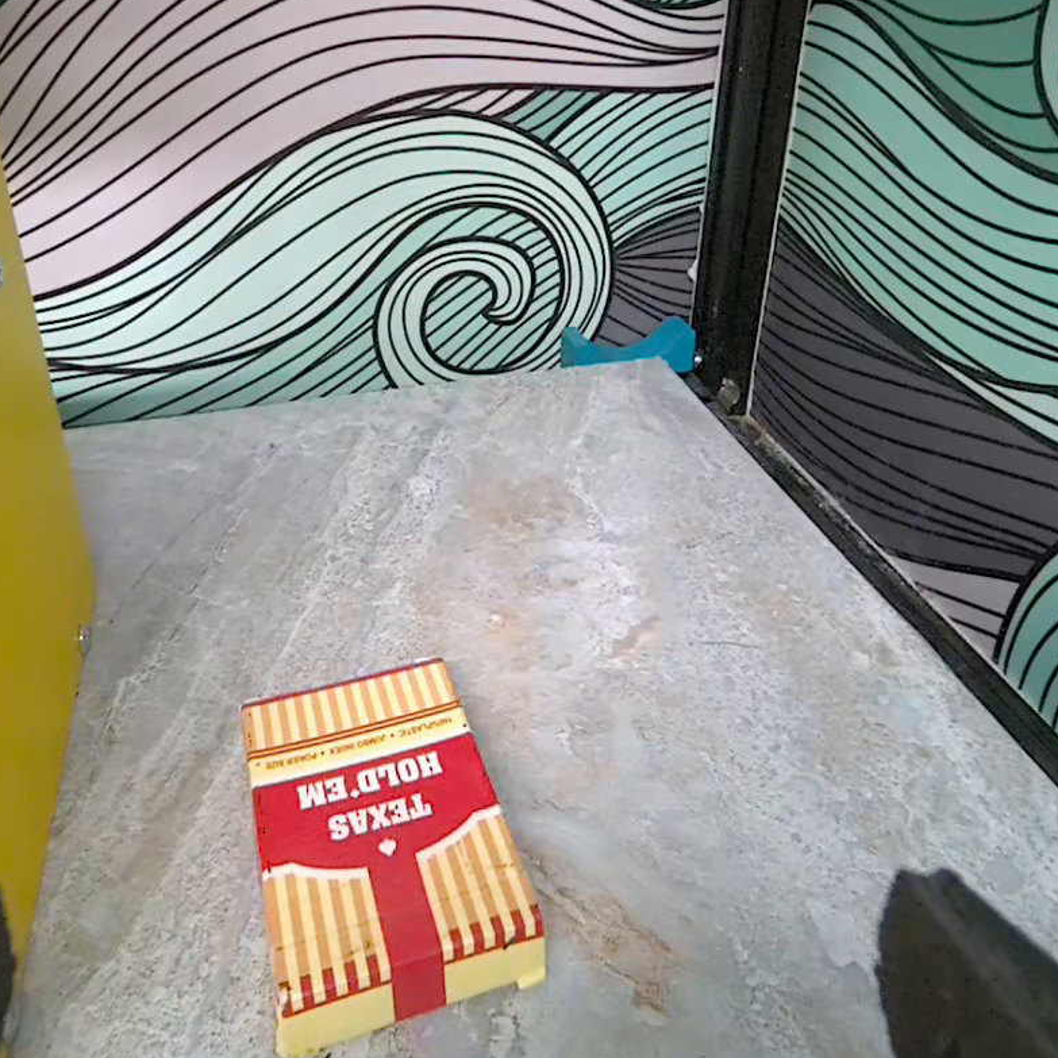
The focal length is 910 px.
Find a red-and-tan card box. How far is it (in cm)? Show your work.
Position in the image: (397, 895)
Edges: (339, 684), (416, 1014)
Apparent size = √((416 - 339)² + (1014 - 684)²) = 339 px
Physical size ≈ 8.8 cm
Depth = focal length × physical size / apparent size = 910 × 8.8 / 339 = 23.6 cm
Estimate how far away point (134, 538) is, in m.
0.389
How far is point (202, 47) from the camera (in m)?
0.451
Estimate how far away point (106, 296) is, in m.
0.495
